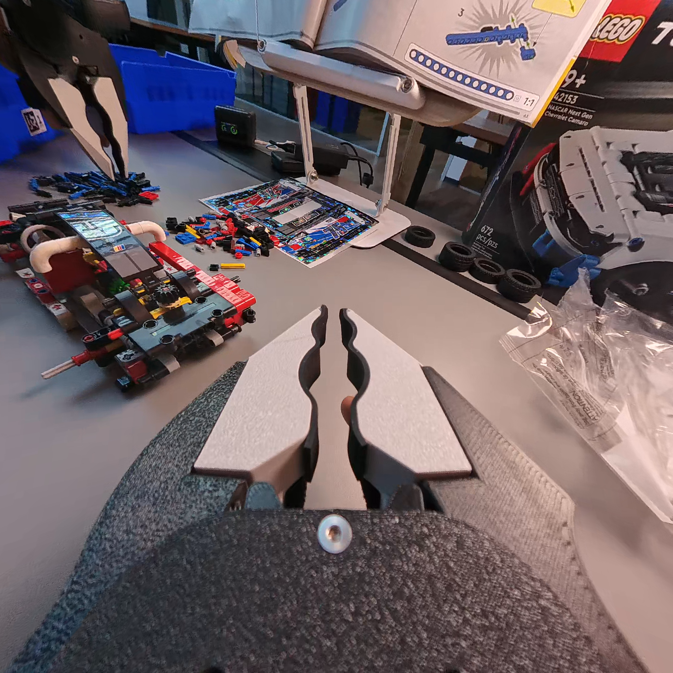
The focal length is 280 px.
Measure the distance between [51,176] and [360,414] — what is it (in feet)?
1.64

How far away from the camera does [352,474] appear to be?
6.63 inches

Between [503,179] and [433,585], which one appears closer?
[433,585]

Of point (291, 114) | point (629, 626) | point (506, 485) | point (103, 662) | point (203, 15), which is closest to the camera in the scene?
point (103, 662)

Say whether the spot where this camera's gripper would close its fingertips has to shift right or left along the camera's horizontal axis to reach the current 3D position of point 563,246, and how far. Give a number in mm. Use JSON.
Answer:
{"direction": "right", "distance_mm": 265}

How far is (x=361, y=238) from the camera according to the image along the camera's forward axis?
14.94 inches

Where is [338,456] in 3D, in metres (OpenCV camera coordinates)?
(0.001, 0.074, 0.174)

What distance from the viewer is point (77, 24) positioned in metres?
0.28

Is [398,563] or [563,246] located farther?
[563,246]

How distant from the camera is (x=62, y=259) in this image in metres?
0.18

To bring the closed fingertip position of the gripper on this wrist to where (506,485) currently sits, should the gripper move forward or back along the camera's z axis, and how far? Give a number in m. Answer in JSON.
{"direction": "back", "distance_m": 0.092}

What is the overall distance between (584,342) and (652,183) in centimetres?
18.6

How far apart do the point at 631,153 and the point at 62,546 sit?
1.639 feet

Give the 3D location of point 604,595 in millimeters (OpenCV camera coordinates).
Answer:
(140, 135, 147)

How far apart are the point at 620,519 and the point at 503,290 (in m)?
0.24

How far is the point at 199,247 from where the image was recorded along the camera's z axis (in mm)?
300

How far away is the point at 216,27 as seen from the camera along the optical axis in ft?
1.20

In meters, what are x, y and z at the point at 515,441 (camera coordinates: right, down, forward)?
(0.130, 0.076, 0.205)

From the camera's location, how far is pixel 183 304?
17.6 cm

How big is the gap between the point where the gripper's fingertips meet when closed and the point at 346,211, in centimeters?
31.7

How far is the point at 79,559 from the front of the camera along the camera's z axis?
0.12 metres

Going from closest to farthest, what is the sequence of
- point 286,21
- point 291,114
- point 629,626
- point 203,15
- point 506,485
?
point 506,485 → point 629,626 → point 286,21 → point 203,15 → point 291,114

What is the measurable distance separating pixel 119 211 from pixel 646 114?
1.767ft

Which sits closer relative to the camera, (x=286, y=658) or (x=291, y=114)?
(x=286, y=658)

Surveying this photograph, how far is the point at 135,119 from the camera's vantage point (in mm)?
513

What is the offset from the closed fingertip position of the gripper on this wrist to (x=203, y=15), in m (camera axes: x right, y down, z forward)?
(-0.178, -0.414, 0.224)

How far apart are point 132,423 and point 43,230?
0.15 m
